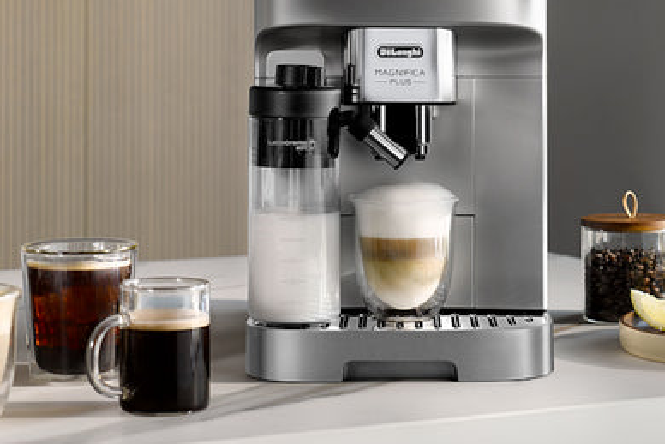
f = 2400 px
the depth at the stainless steel drip tray near (x=403, y=348)? Answer: About 6.3 ft.
Which of these is closer to the viewer: the milk carafe near (x=295, y=201) or the surface at (x=62, y=14)? Answer: The milk carafe near (x=295, y=201).
What's the camera's distance to the surface at (x=489, y=378)? Answer: About 6.3 ft.
I want to know how far the stainless steel drip tray near (x=403, y=348) is from the milk carafe near (x=295, y=201). Answer: About 0.5 ft.
If I'm looking through this camera, how far away is the surface at (x=489, y=129)? Answer: About 6.6 ft.
The surface at (x=172, y=359) is less than 10 ft from camera, true? Answer: Yes.
